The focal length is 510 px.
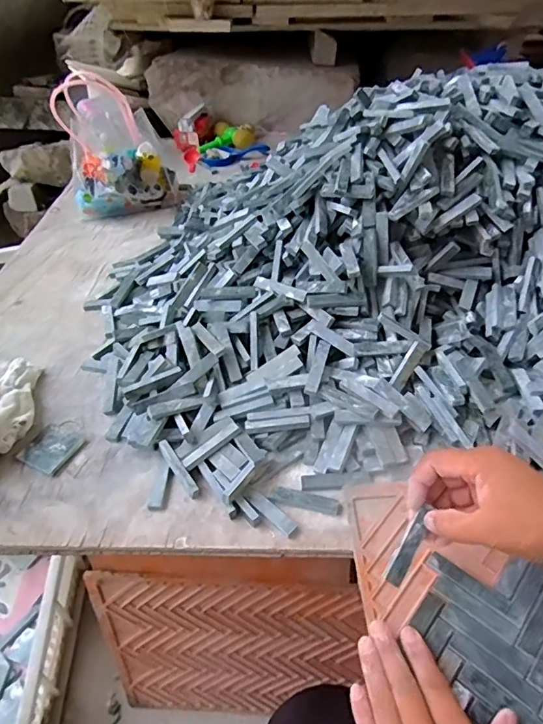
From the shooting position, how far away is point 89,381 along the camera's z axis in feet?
1.837

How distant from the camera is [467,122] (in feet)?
1.834

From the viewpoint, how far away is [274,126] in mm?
1052

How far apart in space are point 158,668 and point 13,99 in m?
1.183

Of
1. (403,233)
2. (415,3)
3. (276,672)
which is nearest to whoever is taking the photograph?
(403,233)

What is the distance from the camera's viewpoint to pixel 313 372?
19.79 inches

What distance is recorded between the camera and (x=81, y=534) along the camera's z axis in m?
0.438

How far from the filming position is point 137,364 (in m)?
0.551

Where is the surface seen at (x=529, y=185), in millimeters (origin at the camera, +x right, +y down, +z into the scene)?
(278, -191, 548)

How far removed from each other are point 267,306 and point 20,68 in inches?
41.37

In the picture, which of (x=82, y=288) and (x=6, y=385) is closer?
(x=6, y=385)

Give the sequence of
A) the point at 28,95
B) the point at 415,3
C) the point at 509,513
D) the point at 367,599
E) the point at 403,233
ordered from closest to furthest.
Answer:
1. the point at 509,513
2. the point at 367,599
3. the point at 403,233
4. the point at 415,3
5. the point at 28,95

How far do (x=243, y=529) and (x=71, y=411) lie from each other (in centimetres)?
22.6

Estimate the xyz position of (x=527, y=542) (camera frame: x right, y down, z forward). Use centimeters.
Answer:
(15.7, 11.1, 31.2)

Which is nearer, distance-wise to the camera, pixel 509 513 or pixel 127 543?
pixel 509 513

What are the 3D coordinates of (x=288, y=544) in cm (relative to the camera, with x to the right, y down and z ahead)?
(1.4, 15.4, 42.7)

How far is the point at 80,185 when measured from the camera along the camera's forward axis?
2.648 ft

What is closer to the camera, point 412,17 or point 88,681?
point 88,681

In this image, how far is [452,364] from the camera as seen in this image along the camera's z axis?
0.509 meters

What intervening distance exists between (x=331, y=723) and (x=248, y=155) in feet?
2.851

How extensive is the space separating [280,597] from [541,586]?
29.6 centimetres

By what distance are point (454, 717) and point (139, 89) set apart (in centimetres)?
112.1

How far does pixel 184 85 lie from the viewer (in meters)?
0.991
